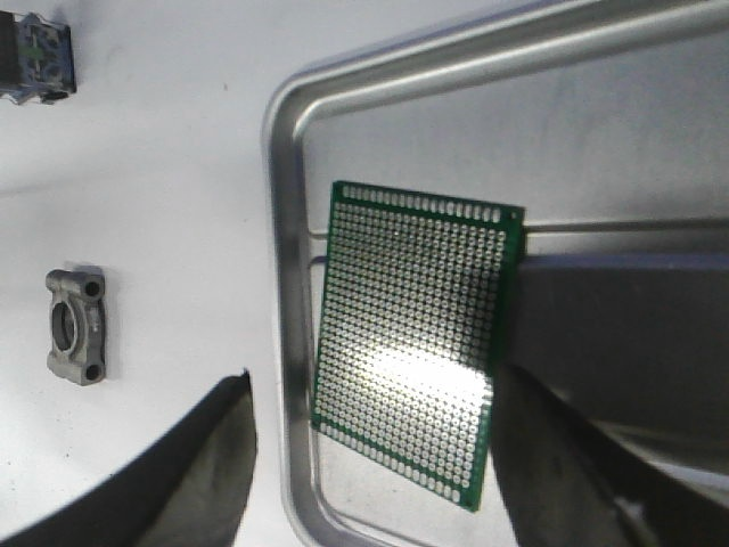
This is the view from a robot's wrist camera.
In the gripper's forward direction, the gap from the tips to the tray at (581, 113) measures 1.2 inches.
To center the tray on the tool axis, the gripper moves 1.8 inches to the right and 2.3 inches up.
